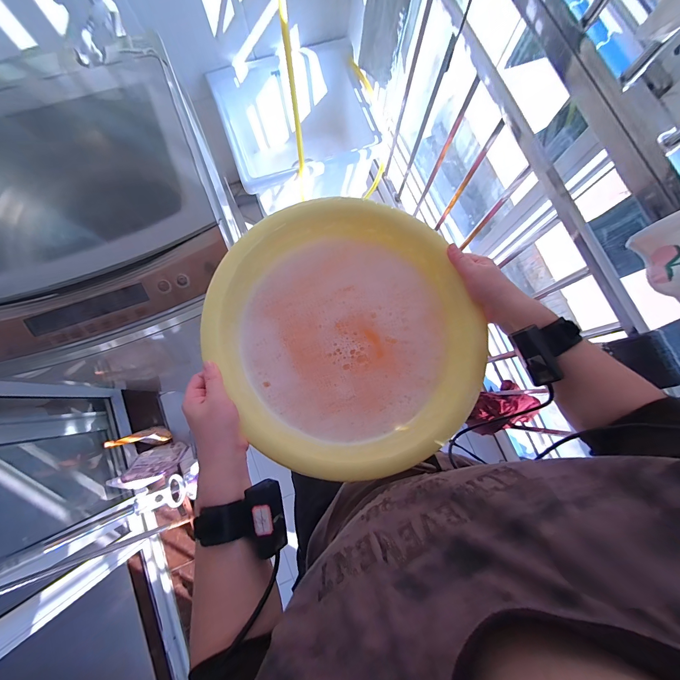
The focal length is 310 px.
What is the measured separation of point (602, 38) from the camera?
48.3cm

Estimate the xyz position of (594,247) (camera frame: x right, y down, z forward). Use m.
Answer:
(0.496, -0.181, 0.607)

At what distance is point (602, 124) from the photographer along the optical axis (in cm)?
52.1

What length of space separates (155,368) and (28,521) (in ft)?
2.38

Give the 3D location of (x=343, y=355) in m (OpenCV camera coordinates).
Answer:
(0.006, 0.024, 0.481)

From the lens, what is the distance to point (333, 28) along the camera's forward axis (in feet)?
3.44

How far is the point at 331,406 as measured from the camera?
0.47m

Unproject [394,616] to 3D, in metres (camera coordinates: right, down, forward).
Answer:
(0.033, 0.167, 0.188)

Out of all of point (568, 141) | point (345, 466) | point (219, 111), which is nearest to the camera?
point (345, 466)

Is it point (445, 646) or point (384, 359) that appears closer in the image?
point (445, 646)

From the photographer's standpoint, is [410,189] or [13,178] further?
[410,189]

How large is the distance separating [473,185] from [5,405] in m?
2.06

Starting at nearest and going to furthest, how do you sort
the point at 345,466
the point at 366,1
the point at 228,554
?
the point at 228,554
the point at 345,466
the point at 366,1

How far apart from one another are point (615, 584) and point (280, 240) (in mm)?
477

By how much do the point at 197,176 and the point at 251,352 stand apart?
329 mm

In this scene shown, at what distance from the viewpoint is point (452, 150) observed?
1544 millimetres

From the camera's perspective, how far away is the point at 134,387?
1257 millimetres

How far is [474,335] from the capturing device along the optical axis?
44.9 centimetres

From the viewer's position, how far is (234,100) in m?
1.13

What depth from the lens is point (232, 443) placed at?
35.6cm

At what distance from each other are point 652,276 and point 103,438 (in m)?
1.66

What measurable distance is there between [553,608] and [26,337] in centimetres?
74.9

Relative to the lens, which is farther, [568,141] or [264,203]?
[264,203]
